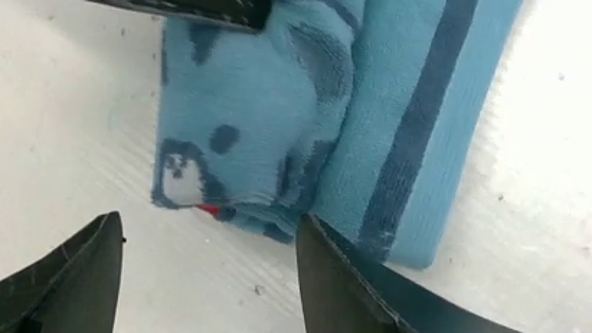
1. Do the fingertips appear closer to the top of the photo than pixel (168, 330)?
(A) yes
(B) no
A
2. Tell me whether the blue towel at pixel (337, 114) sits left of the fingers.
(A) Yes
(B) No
B
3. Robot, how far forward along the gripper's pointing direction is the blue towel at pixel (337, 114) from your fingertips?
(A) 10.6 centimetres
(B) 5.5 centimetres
B
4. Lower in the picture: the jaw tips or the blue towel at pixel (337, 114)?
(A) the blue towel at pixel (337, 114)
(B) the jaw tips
B
